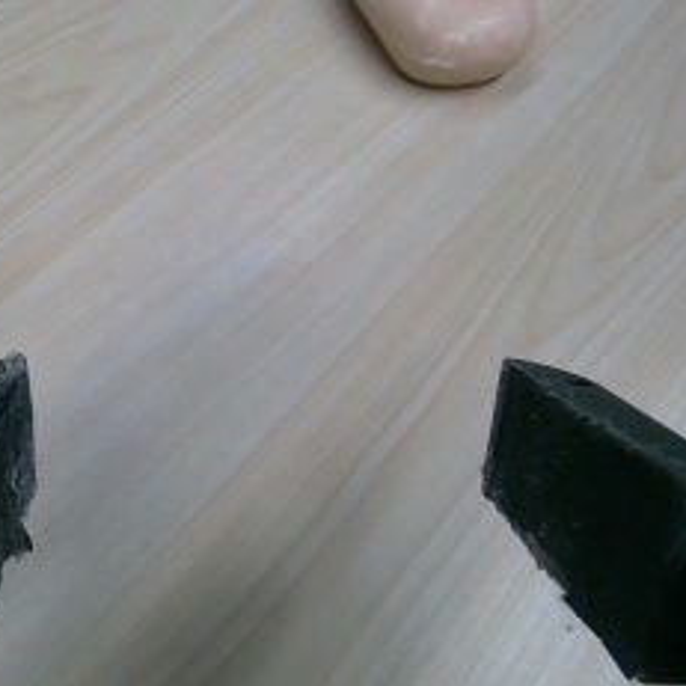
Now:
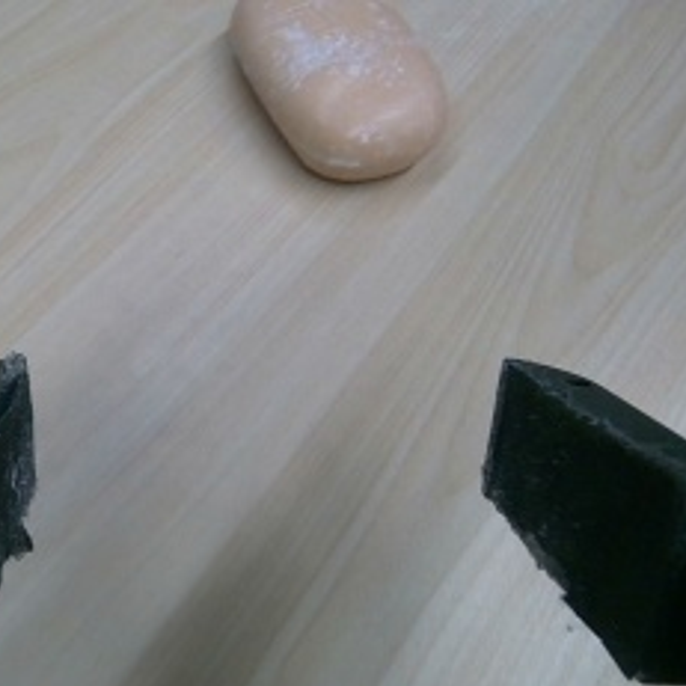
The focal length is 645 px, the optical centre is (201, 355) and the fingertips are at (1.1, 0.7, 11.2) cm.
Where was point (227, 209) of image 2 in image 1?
[323, 106]
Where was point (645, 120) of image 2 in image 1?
out of view
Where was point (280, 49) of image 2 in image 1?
out of view
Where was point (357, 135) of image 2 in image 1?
[455, 37]
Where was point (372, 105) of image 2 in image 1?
[472, 10]
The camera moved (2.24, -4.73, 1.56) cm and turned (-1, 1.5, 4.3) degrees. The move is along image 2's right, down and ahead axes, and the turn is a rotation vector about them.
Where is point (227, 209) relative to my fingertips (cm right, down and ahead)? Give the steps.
Same point in image 1: (323, 106)
Lens distortion: small
With the camera's turn undone = (323, 106) rotated by (1, -1.5, -4.3) degrees = (287, 86)
Disparity in y = 86 - 209 = -123 px
Pixels from centre = 86 - 355 = -269 px
Depth = (focal length × move down - pixels from centre × move ahead) / disparity = (645 × (-4.73) - (-269) × 1.56) / (-123) = (-3050.85 - (-419.64)) / (-123) = -2631.21 / (-123) = 21.4 cm
Right of the camera = (x - centre x) × depth / focal length = (227 - 201) × 21.4 / 645 = 0.9 cm
Down from the camera = (y - centre y) × depth / focal length = (209 - 355) × 21.4 / 645 = -4.8 cm
From the fingertips = (right, down, depth) - fingertips = (0.9, -4.8, 21.4) - (1.1, 0.7, 11.2) = (-0.2, -5.5, 10.2) cm
Between the fingers? no
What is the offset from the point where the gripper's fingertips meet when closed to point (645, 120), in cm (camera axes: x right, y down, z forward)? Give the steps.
Same point in image 1: out of view, so can't triangulate
Depth ≈ 22.3 cm
Right of the camera ≈ 15.5 cm
Down from the camera ≈ -8.2 cm
From the fingertips = (right, down, depth) - fingertips = (15.5, -8.2, 22.3) - (1.1, 0.7, 11.2) = (14.4, -8.9, 11.1) cm
Between the fingers? no
